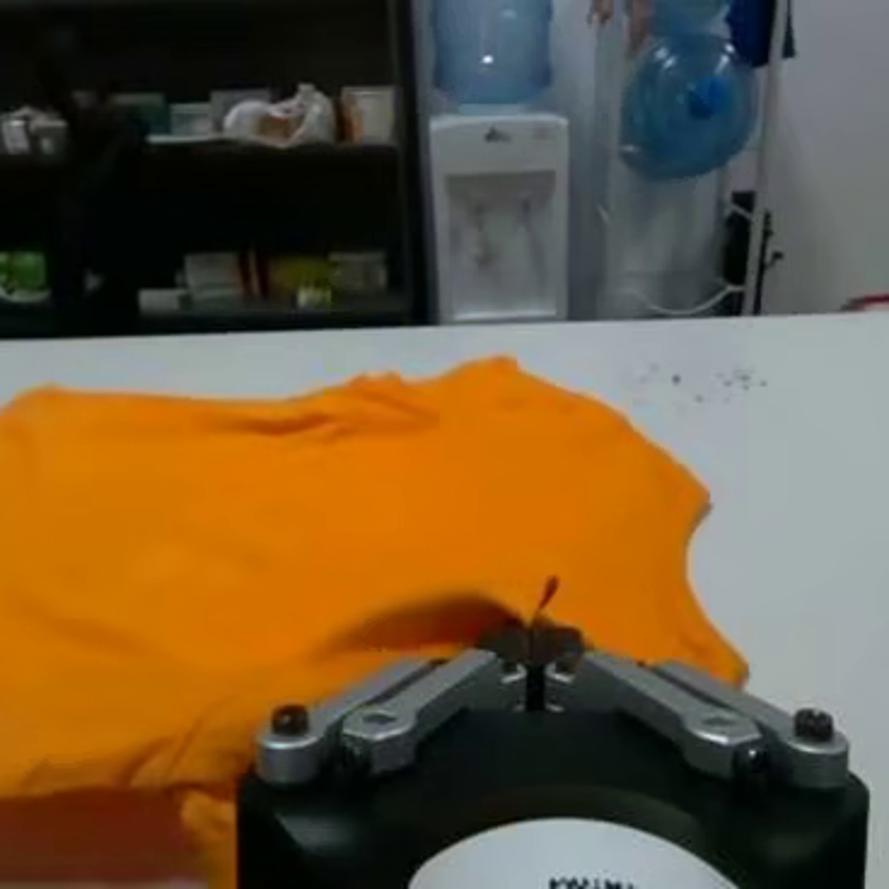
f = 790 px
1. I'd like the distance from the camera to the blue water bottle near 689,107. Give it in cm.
156.2
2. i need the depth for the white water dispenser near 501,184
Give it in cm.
172.1
